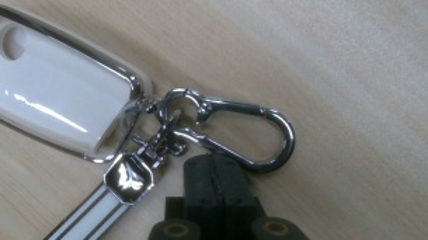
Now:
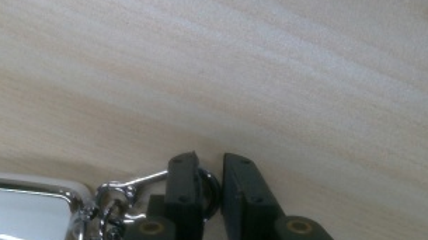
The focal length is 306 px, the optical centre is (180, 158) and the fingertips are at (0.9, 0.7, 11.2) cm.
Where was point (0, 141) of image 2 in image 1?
out of view
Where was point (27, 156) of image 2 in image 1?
[88, 20]
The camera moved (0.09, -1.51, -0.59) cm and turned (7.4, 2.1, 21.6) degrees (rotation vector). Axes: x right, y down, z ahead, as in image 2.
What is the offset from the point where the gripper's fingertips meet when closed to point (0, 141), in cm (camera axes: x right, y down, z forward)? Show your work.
Match in image 1: out of view, so can't triangulate
Depth by eye ≈ 12.5 cm
Right of the camera = (x - centre x) · depth / focal length = (0 - 180) · 12.5 / 306 = -7.4 cm
Down from the camera = (y - centre y) · depth / focal length = (141 - 158) · 12.5 / 306 = -0.7 cm
Offset = (right, down, depth) - fingertips = (-7.4, -0.7, 12.5) - (0.9, 0.7, 11.2) = (-8.3, -1.4, 1.3) cm
Would closing now pinch that exact spot? no
